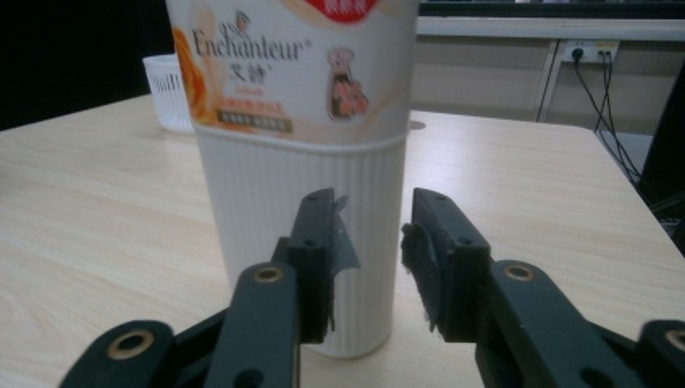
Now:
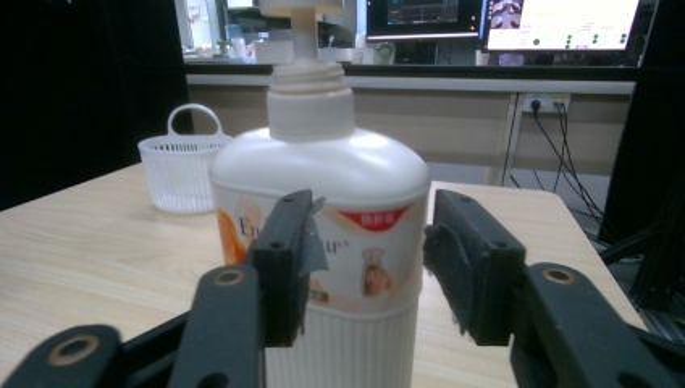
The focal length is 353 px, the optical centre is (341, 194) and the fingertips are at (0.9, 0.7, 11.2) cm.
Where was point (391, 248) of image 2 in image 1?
[363, 50]
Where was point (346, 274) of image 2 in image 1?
[309, 87]
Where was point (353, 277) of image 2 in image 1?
[317, 91]
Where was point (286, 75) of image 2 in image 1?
out of view
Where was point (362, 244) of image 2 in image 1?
[327, 42]
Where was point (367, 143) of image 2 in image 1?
out of view
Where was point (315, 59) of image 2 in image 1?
out of view
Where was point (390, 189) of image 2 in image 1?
out of view
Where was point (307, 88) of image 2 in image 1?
out of view
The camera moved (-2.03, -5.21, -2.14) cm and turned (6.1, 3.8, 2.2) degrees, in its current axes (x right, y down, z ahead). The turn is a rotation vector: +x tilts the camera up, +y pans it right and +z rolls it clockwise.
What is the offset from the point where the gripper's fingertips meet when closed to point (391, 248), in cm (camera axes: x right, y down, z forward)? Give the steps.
In image 1: (363, 50)
Lens distortion: small
Corrected for the turn = (363, 50) rotated by (-6.1, -3.8, -2.2) degrees = (335, 92)
Parallax in y = 92 - 248 = -156 px
Pixels from centre = 92 - 194 = -102 px
Depth = (focal length * move down - pixels from centre * move ahead) / parallax = (353 * (-5.21) - (-102) * (-2.14)) / (-156) = (-1839.13 - 218.28) / (-156) = -2057.41 / (-156) = 13.2 cm
Right of the camera = (x - centre x) * depth / focal length = (391 - 341) * 13.2 / 353 = 1.9 cm
Down from the camera = (y - centre y) * depth / focal length = (248 - 194) * 13.2 / 353 = 2.0 cm
From the fingertips = (right, down, depth) - fingertips = (1.9, 2.0, 13.2) - (0.9, 0.7, 11.2) = (1.0, 1.3, 2.0) cm
If I closed now, would that point be between the fingertips? no
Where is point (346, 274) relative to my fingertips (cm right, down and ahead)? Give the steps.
In image 1: (309, 87)
Lens distortion: small
Corrected for the turn = (309, 87) rotated by (-6.1, -3.8, -2.2) degrees = (283, 128)
Parallax in y = 128 - 274 = -146 px
Pixels from centre = 128 - 194 = -66 px
Depth = (focal length * move down - pixels from centre * move ahead) / parallax = (353 * (-5.21) - (-66) * (-2.14)) / (-146) = (-1839.13 - 141.24) / (-146) = -1980.37 / (-146) = 13.6 cm
Right of the camera = (x - centre x) * depth / focal length = (346 - 341) * 13.6 / 353 = 0.2 cm
Down from the camera = (y - centre y) * depth / focal length = (274 - 194) * 13.6 / 353 = 3.1 cm
From the fingertips = (right, down, depth) - fingertips = (0.2, 3.1, 13.6) - (0.9, 0.7, 11.2) = (-0.7, 2.4, 2.4) cm
If I closed now, would that point be between the fingertips? no
